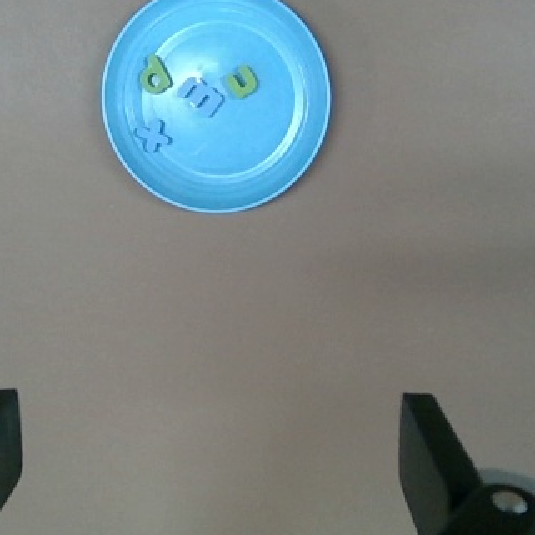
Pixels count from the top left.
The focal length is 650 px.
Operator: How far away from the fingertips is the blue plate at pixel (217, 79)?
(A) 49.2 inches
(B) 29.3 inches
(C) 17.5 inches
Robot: C
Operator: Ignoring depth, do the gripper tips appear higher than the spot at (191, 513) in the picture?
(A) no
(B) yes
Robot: B
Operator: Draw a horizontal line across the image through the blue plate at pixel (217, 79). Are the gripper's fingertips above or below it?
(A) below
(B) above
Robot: A
